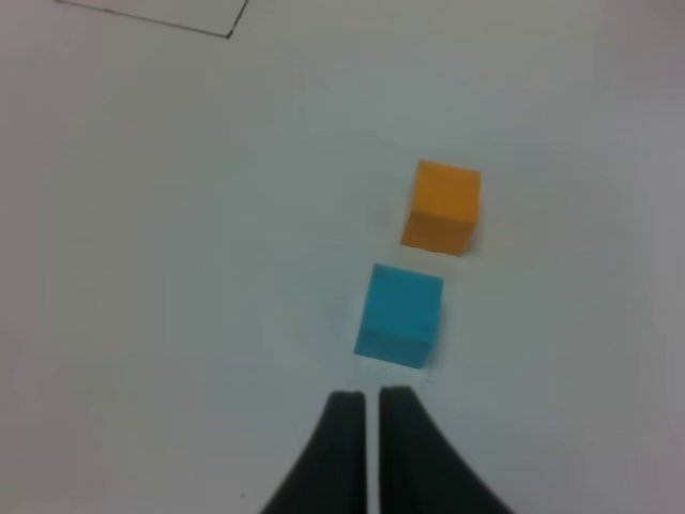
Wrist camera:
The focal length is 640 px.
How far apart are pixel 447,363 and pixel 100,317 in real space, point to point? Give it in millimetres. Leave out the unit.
200
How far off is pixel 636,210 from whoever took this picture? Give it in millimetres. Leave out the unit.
449
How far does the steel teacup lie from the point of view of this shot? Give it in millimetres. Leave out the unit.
no steel teacup visible
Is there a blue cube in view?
yes
